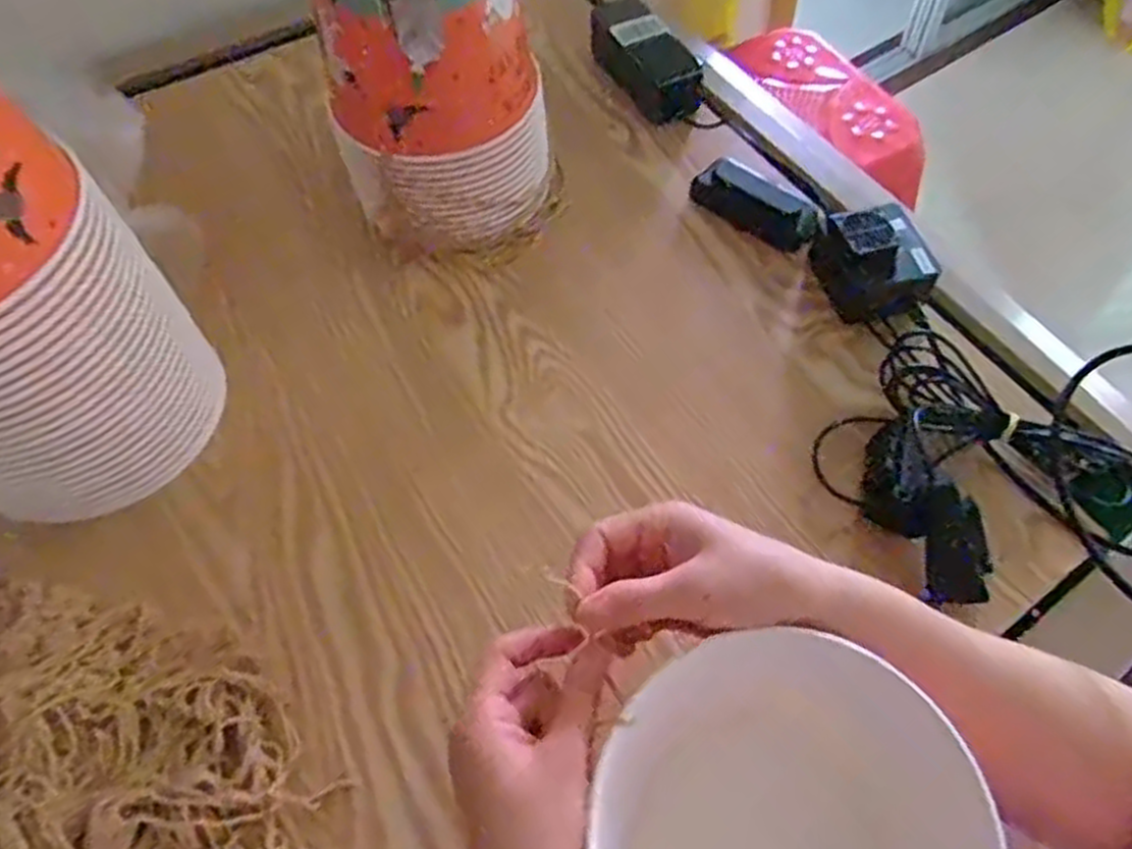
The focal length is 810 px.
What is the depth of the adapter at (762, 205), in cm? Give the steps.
Opposite edges: (694, 176), (811, 239)
True span ~ 11.2 cm
Span in the image = sqrt((811 - 694)**2 + (239 - 176)**2) = 133 px
Depth = focal length * true span / span in the image = 810 * 11.2 / 133 = 68.2 cm
